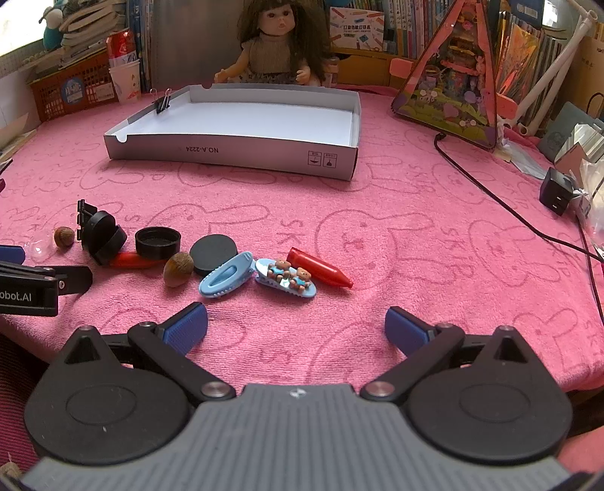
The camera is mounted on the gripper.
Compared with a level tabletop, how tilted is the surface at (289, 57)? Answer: 76°
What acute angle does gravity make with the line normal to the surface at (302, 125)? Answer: 0°
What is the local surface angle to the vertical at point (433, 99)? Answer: 9°
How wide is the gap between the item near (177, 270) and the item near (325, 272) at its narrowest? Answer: 6.0 cm
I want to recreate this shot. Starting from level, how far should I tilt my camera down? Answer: 46°
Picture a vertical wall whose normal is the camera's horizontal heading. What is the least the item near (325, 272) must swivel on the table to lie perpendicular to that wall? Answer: 63°
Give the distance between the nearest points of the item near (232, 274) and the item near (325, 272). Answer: 2.4 cm
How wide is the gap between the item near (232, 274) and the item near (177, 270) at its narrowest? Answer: 1.1 cm
